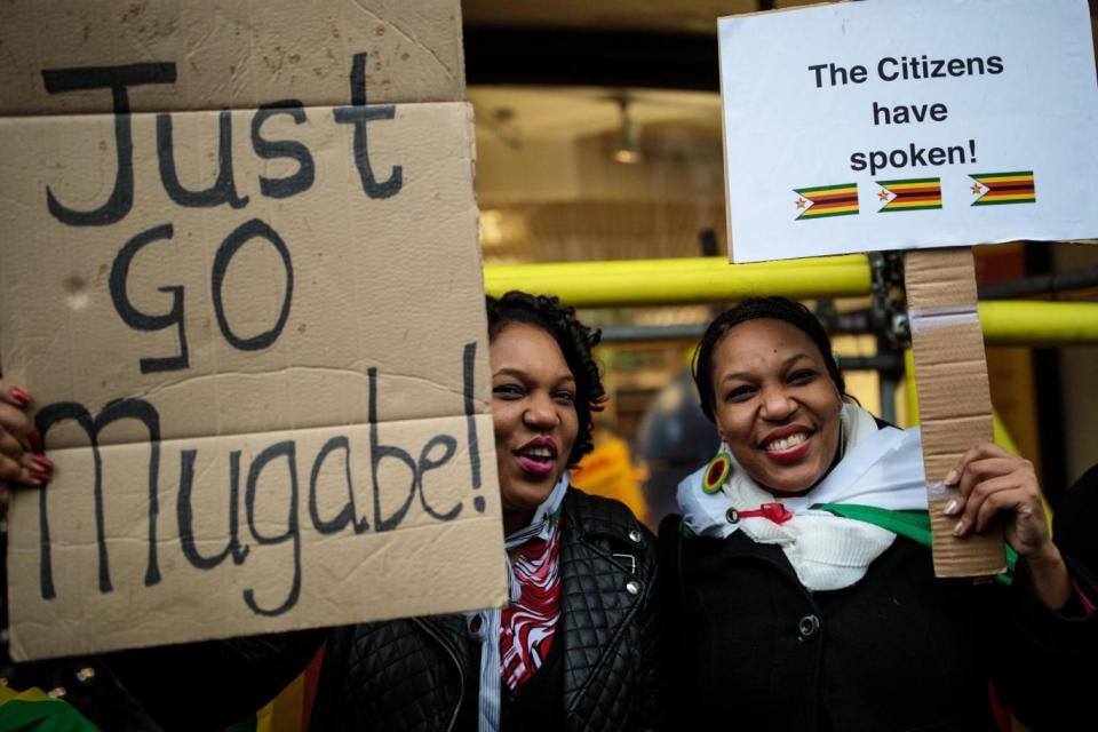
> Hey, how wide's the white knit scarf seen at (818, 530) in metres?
Approx. 0.26 meters
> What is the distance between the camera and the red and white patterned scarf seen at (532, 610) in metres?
Approx. 1.91 meters
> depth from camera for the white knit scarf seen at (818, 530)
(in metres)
Approx. 1.89 meters
